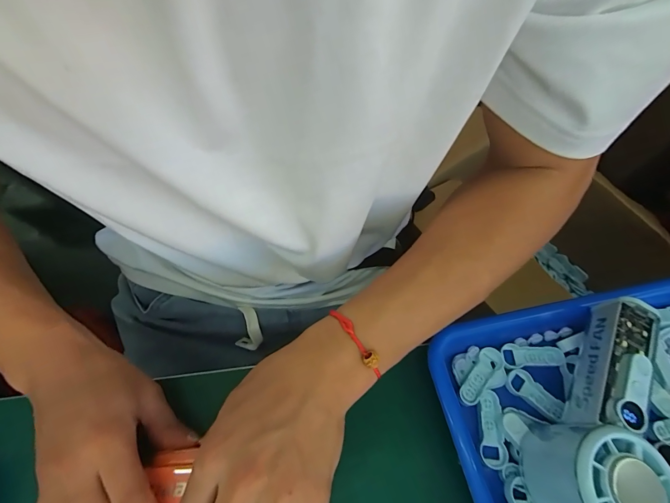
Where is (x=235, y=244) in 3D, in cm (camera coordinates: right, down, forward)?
(-7.0, -0.5, 24.0)

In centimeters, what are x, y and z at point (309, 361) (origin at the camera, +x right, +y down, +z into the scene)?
(-1.5, 6.4, 19.6)

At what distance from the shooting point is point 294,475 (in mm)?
173

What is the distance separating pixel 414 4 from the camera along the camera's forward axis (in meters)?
0.12

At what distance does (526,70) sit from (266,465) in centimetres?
22.8

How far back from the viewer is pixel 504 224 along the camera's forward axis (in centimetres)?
20.6

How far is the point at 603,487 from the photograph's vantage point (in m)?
0.18

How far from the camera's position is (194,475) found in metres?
0.18

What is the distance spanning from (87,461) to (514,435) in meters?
0.27

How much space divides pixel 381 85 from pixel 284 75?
0.04 m

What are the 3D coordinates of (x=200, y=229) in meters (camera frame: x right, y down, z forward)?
(-0.089, -0.015, 0.224)

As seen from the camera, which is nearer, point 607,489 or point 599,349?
point 607,489

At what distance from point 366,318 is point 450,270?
59 mm

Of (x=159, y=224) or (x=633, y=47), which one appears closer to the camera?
(x=633, y=47)

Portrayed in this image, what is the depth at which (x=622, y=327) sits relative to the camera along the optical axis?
23.4 cm

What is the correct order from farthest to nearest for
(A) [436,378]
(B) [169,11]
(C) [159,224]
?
(A) [436,378]
(C) [159,224]
(B) [169,11]

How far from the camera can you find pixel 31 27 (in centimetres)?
12.2

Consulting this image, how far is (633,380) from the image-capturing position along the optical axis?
20.9cm

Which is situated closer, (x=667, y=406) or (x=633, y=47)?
(x=633, y=47)

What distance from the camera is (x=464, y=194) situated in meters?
0.22

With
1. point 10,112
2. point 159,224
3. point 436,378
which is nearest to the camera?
point 10,112

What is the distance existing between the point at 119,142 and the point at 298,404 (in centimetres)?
16.0

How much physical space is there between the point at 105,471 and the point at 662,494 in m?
0.30
